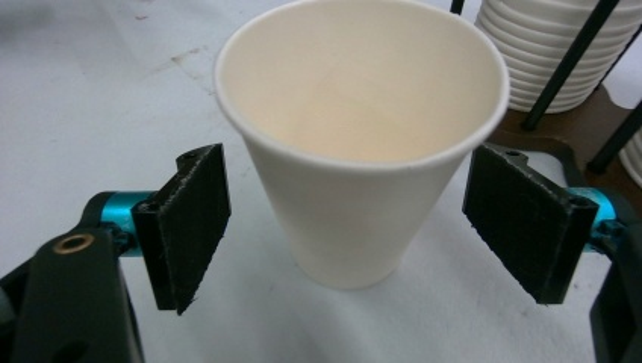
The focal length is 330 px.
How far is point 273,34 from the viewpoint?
101 mm

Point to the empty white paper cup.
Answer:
(356, 152)

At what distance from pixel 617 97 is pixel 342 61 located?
0.208 meters

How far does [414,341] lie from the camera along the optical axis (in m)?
0.123

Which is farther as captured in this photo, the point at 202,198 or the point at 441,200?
the point at 441,200

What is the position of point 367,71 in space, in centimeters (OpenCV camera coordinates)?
(1.7, -3.9, 11.7)

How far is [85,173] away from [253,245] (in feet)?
0.362

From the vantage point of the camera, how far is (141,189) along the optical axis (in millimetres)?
173

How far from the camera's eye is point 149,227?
68 millimetres

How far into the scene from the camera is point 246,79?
0.314 feet

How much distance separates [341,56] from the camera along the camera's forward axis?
11.4cm

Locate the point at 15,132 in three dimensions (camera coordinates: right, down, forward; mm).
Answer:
(-192, -31, 206)

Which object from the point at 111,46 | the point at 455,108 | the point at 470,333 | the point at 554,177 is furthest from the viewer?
the point at 111,46

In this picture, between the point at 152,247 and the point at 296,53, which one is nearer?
the point at 152,247

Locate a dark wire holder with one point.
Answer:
[564,64]

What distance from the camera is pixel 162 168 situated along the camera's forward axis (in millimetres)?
182

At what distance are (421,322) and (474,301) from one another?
2.4 cm

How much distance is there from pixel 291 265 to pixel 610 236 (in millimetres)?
108

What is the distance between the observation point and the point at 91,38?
0.283m
